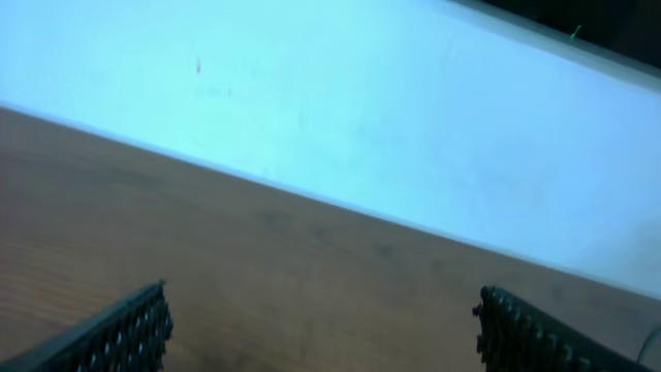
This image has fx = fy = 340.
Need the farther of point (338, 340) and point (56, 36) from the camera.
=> point (56, 36)
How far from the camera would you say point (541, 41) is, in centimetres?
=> 49.1
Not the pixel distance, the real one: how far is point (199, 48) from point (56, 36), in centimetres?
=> 21.7
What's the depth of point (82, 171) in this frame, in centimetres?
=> 47.1
